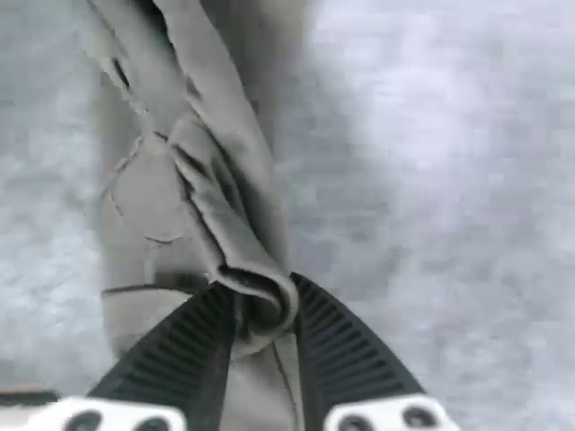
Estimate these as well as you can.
i need the depth for pixel (x=119, y=250)
=> About 195 mm.
Going by depth from the camera, is pixel (x=148, y=358) the nearer one relative to pixel (x=28, y=335)? (Y/N)
=> Y.
How far does pixel (x=103, y=358) lie from the point of view of this shot?
=> About 220 mm.
What is the distance between pixel (x=271, y=77) and pixel (x=119, y=250), measured point to point?
=> About 107 mm.
Let me know whether pixel (x=92, y=235) is farther from the camera than 100 mm. (Y/N)
=> Y.
Guess how far pixel (x=271, y=77) is from the lens.
=> About 173 mm.
Is it more than 400 mm from the camera to pixel (x=13, y=338)? (Y/N)
=> N.
